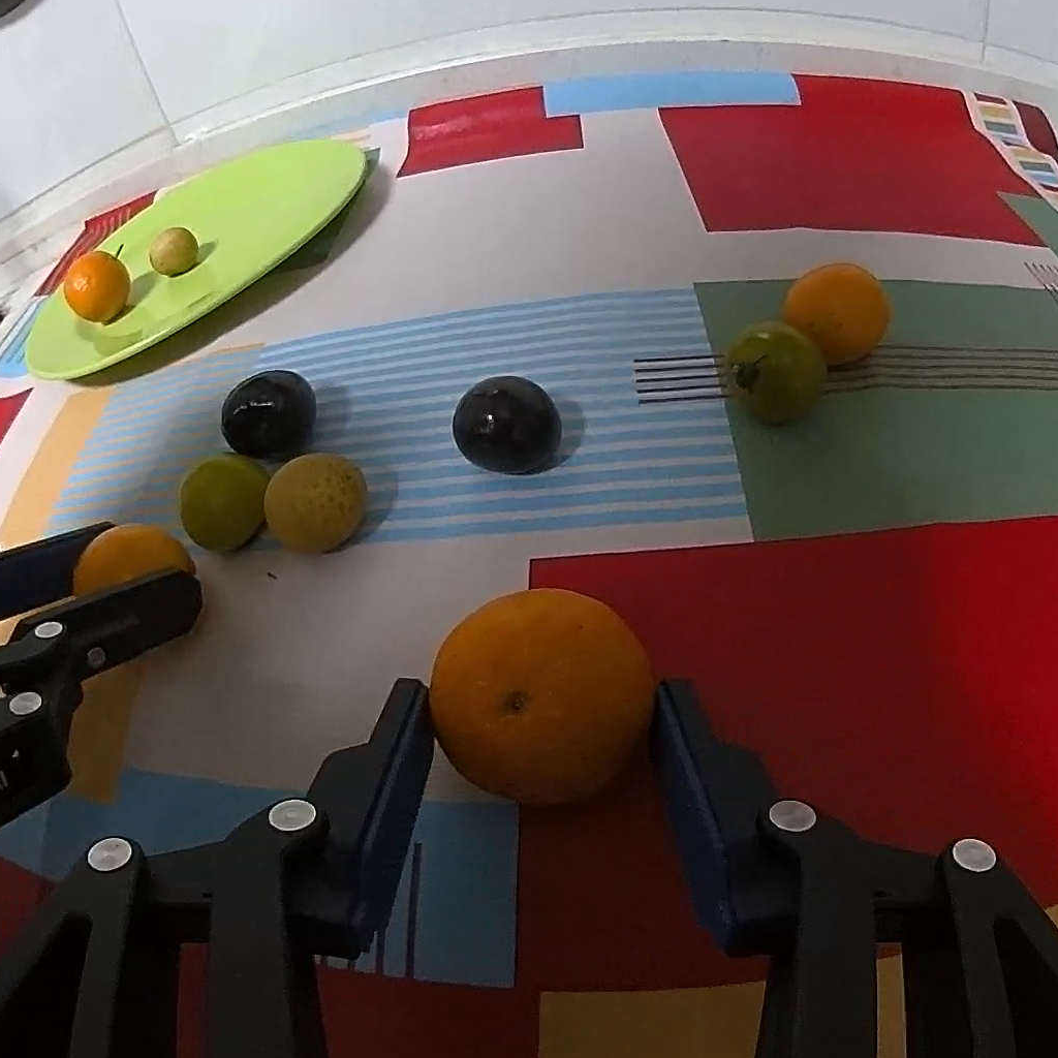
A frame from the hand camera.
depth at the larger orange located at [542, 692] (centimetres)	10.1
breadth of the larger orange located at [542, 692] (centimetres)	3.9
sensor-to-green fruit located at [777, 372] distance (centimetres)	15.2
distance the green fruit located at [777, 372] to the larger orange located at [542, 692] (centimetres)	10.3
